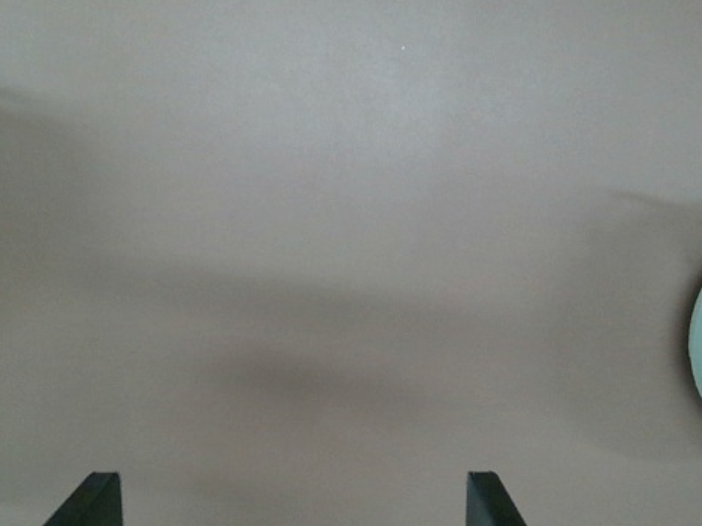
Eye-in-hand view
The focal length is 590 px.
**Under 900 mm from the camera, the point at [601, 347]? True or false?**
True.

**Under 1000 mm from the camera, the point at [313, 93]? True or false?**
True.

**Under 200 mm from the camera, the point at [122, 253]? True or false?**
False.

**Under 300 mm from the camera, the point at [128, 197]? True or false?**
False.

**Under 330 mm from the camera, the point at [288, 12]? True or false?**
False.

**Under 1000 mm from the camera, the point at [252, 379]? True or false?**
True.

